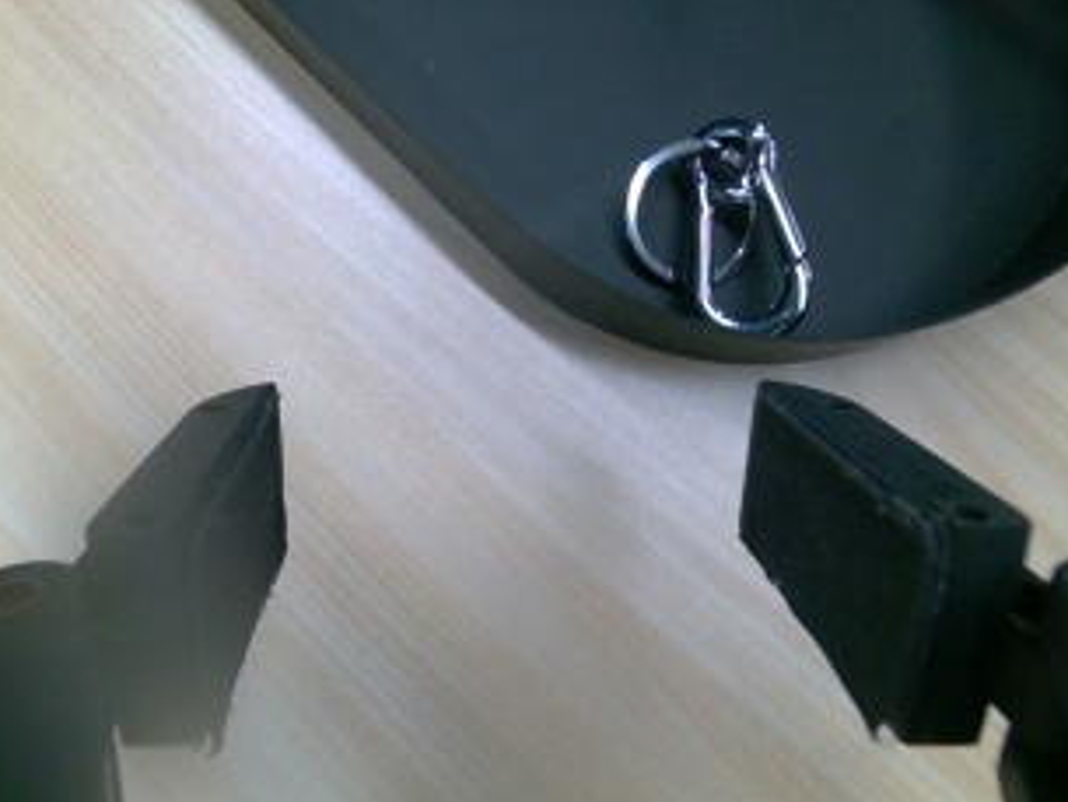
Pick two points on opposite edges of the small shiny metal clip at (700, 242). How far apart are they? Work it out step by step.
Actual span ≈ 3.2 cm
Opposite edges: (638, 260), (792, 216)
Span in the image = √((792 - 638)² + (260 - 216)²) = 160 px
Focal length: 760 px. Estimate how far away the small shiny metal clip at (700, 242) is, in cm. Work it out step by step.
Depth = focal length · actual span / span in the image = 760 · 3.2 / 160 = 15.2 cm
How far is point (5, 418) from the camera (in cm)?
16.7
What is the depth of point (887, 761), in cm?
14.9
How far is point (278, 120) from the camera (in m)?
0.172
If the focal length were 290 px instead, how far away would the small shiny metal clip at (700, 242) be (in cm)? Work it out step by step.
Depth = focal length · actual span / span in the image = 290 · 3.2 / 160 = 5.8 cm
